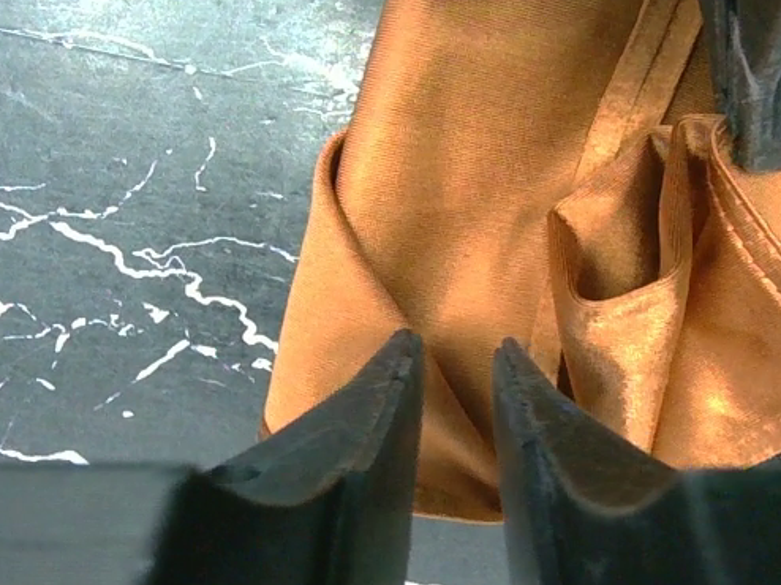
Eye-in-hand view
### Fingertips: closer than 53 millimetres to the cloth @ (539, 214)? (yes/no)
Yes.

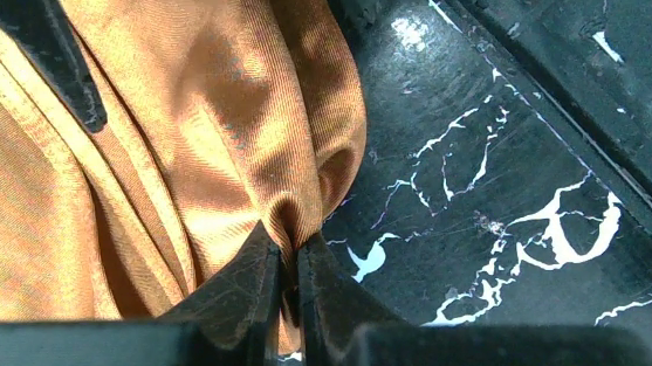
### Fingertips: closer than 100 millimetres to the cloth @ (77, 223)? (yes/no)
Yes.

